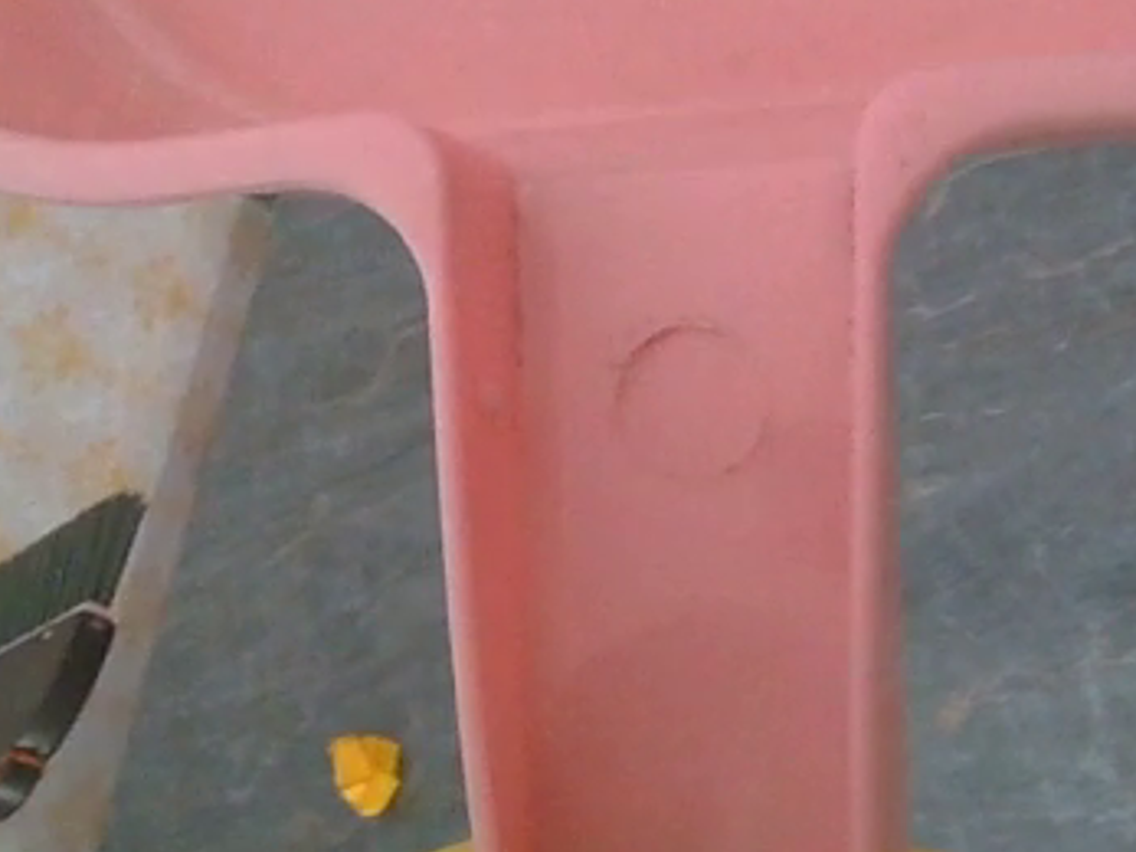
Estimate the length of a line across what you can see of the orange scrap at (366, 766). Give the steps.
Real span ≈ 4.3 cm
Edges: (366, 735), (366, 817)
Span in pixels = 817 − 735 = 82 px
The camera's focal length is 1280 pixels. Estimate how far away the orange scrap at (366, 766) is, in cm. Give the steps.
Depth = focal length × real span / span in pixels = 1280 × 4.3 / 82 = 67.1 cm
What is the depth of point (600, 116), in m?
0.109
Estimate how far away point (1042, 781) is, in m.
0.533
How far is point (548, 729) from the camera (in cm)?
8.0
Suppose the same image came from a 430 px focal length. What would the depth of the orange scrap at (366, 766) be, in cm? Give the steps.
Depth = focal length × real span / span in pixels = 430 × 4.3 / 82 = 22.5 cm
